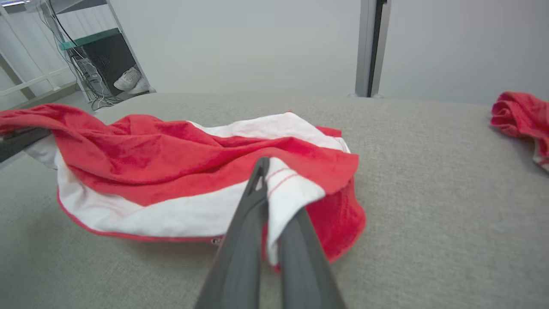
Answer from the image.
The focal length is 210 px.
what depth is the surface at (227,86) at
Around 844 mm.
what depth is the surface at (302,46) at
Around 626 mm.
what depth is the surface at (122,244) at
Around 186 mm.
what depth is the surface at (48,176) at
Around 300 mm.
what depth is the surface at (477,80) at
Around 490 mm.
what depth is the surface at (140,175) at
Around 162 mm.
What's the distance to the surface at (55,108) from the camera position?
Around 174 mm.
